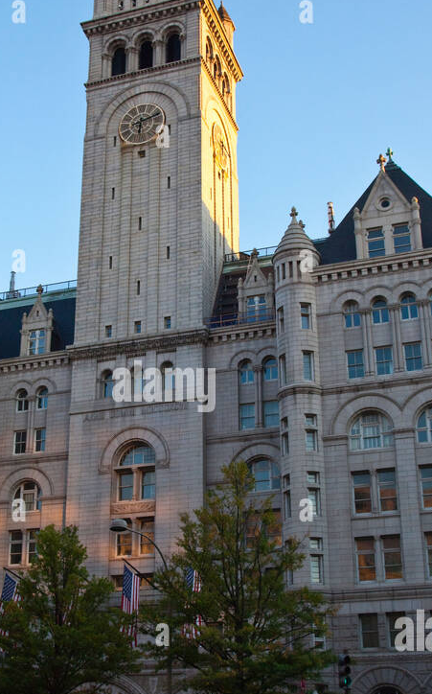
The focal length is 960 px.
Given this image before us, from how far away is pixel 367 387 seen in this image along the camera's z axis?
48.3 m

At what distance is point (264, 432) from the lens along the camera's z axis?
51.2m

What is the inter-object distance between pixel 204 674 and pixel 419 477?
55.9ft

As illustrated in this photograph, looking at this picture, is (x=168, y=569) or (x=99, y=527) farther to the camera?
(x=99, y=527)

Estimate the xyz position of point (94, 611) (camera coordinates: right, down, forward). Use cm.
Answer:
(-512, 1112, 3952)

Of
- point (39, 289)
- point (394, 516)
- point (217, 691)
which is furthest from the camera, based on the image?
point (39, 289)

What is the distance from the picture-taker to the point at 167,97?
62.4 meters

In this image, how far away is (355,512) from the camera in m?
46.2

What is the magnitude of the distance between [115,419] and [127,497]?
455 centimetres

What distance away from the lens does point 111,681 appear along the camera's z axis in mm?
38330

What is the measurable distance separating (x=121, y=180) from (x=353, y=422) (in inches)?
918

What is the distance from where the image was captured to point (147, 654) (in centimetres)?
3680

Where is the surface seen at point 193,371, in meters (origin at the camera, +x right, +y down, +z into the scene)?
(-1.23, 1.38, 53.47)

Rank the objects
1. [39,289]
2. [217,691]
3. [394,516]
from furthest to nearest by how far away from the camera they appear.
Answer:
[39,289] → [394,516] → [217,691]

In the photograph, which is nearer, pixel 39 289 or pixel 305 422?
pixel 305 422

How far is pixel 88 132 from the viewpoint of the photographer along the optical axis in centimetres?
6393

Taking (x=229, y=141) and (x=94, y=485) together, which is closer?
(x=94, y=485)

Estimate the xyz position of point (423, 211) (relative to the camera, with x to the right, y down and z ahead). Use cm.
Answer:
(1123, -728, 5360)

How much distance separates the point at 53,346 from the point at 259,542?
96.0 feet

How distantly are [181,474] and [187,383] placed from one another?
212 inches

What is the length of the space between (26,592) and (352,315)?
22.3m

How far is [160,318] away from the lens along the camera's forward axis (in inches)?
2205

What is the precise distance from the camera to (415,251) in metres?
50.1
